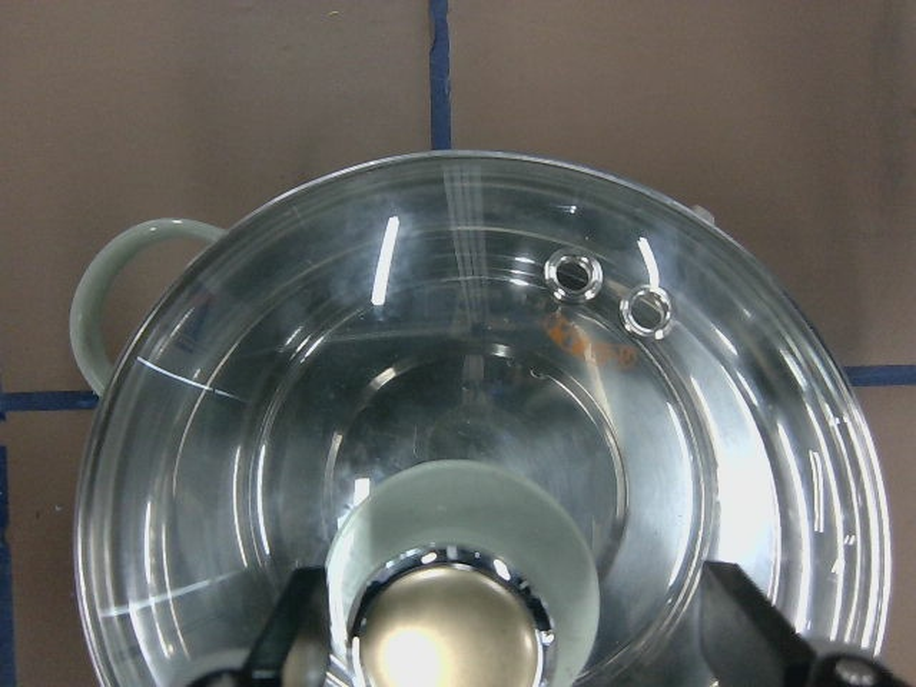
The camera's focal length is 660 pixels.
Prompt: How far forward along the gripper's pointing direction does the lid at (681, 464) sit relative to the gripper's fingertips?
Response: 10.2 centimeters

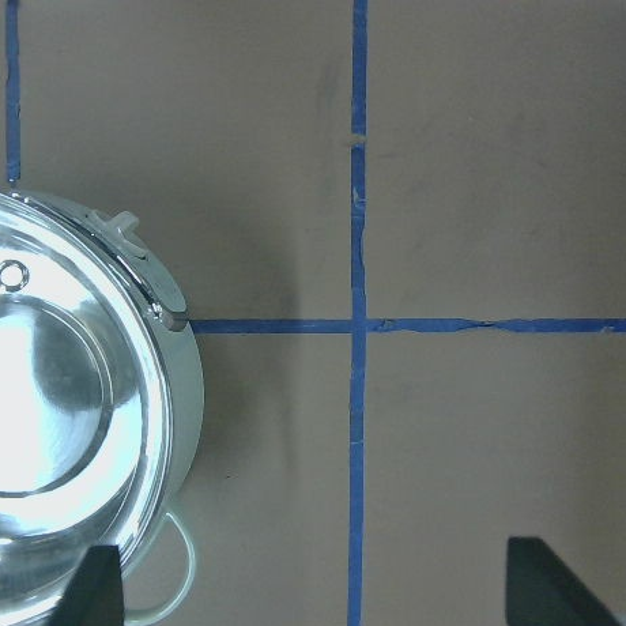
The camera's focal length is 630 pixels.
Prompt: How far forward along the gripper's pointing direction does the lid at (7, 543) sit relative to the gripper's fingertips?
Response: 22.3 centimeters

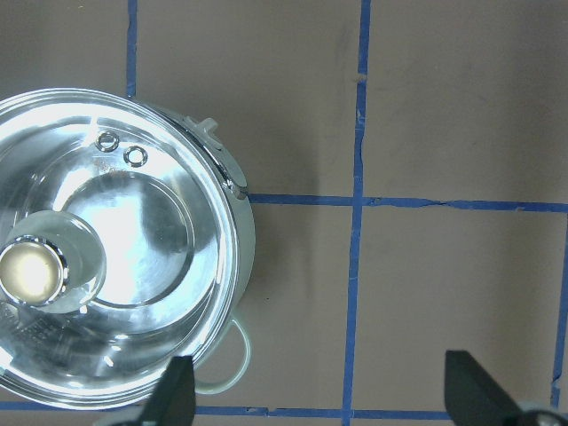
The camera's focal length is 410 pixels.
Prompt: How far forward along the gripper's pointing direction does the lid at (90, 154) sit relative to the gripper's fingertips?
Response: 21.8 centimeters

